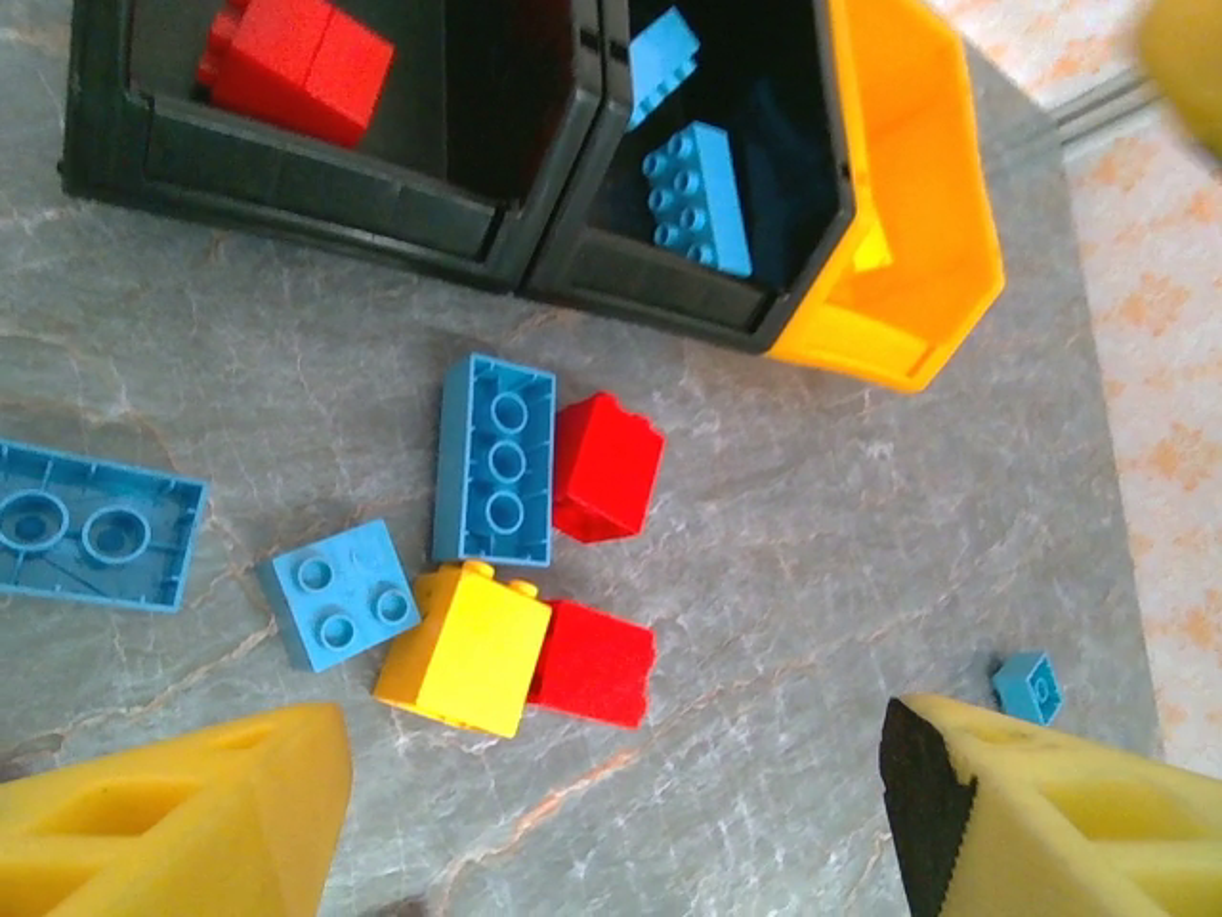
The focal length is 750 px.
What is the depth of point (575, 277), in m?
0.248
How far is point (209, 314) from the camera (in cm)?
21.0
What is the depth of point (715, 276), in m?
0.279
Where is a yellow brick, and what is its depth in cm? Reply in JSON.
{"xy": [461, 669], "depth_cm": 20.3}
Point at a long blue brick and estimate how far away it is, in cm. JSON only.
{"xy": [96, 530], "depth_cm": 17.1}
